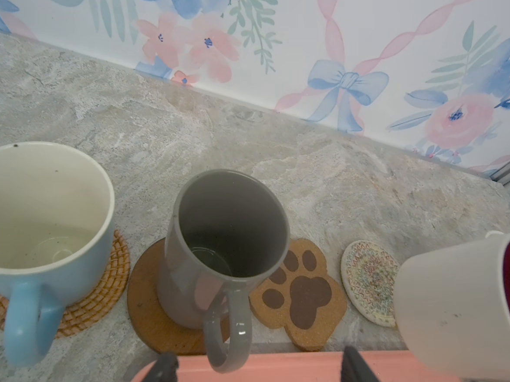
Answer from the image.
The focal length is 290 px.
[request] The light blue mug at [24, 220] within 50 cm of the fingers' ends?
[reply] yes
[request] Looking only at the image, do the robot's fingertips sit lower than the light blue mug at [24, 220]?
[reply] yes
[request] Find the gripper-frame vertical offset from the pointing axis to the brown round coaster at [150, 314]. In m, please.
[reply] down by 0.108 m
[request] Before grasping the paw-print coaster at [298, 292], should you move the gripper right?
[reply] yes
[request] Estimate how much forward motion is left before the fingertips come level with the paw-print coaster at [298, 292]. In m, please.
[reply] 0.182 m
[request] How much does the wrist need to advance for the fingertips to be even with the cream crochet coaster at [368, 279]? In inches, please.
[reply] 8.8 in
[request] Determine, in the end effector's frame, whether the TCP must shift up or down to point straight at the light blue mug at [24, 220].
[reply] down
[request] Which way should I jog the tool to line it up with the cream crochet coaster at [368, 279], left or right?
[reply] right
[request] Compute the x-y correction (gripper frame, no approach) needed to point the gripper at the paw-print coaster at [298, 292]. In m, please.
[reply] right by 0.052 m; down by 0.142 m
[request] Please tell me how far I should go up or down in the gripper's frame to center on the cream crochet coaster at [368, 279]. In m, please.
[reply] down by 0.162 m
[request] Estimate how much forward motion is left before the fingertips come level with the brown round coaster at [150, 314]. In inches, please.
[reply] 4.8 in
